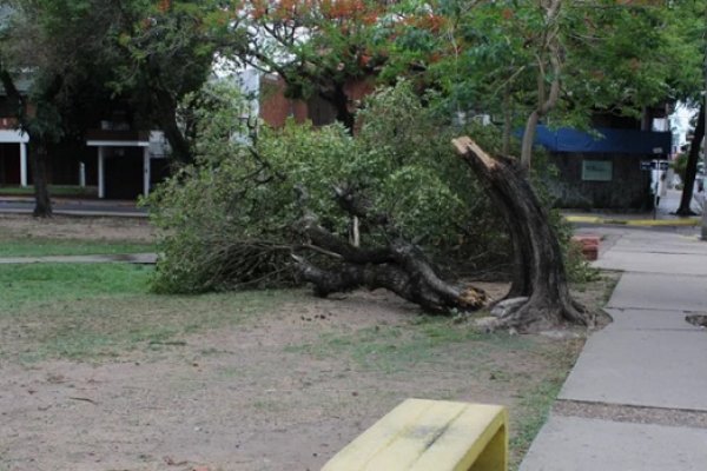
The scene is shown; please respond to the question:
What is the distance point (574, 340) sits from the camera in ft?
29.5

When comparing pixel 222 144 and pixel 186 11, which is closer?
pixel 222 144

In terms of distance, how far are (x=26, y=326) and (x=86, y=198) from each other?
38.2 m

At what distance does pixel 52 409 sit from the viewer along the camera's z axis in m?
6.12

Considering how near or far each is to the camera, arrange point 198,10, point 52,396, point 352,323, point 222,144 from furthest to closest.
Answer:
point 198,10 > point 222,144 > point 352,323 > point 52,396

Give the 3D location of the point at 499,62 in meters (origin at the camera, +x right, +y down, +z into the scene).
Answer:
(1.72, -2.04, 10.38)

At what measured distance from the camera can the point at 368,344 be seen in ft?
28.5

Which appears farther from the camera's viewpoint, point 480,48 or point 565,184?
point 565,184

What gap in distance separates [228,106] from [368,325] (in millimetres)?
5338

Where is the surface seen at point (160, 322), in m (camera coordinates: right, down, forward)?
(-2.17, 0.98, 9.91)

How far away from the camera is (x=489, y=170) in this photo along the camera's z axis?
9836mm

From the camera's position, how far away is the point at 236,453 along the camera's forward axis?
17.1 ft

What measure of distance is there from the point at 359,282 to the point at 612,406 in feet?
17.4

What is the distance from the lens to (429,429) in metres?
4.14

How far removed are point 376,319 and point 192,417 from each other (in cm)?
445

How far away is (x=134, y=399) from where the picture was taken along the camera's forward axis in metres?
6.43

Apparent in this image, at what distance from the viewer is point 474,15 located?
11016mm

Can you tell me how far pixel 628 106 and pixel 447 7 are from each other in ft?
20.8

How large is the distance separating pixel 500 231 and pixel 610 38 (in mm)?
3333

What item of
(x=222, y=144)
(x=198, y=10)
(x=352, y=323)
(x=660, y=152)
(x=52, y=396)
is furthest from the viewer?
(x=660, y=152)

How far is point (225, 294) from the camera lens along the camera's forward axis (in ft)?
39.7

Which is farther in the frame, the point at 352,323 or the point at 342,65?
the point at 342,65

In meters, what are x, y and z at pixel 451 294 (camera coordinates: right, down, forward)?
(1.17, 0.71, 10.46)
